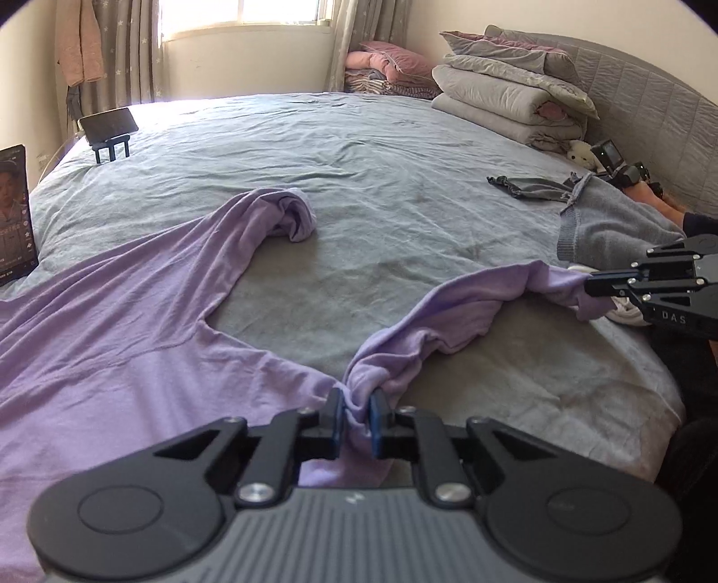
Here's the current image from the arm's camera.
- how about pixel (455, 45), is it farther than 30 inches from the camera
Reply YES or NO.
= YES.
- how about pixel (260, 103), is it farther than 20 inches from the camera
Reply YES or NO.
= YES.
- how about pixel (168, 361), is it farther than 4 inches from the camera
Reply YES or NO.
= YES.
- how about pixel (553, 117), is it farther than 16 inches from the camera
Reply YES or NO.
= YES.
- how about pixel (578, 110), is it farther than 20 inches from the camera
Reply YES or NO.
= YES.
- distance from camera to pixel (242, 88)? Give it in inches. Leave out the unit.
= 76.8
